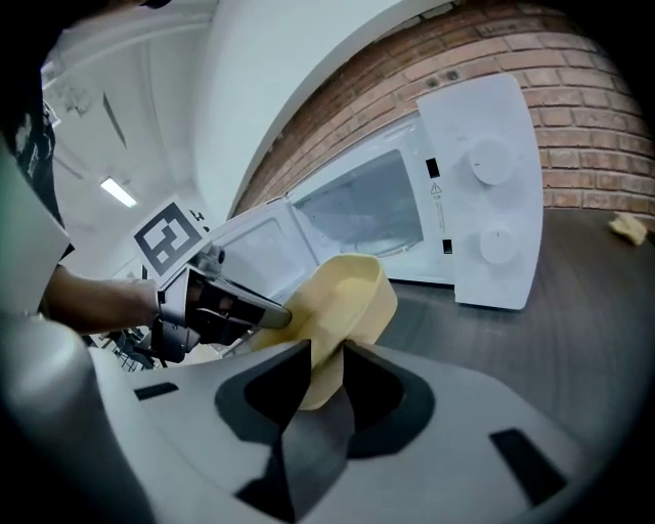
From the camera's point of view, is the spot at <373, 215> more than 79 centimetres away? Answer yes or no.
no
the depth at the container seen at <343, 301>? Say it as you would aloud.
eighteen centimetres
How far does the camera sit from the spot at <298, 200>? Say it as you would aloud.
thirty-four centimetres
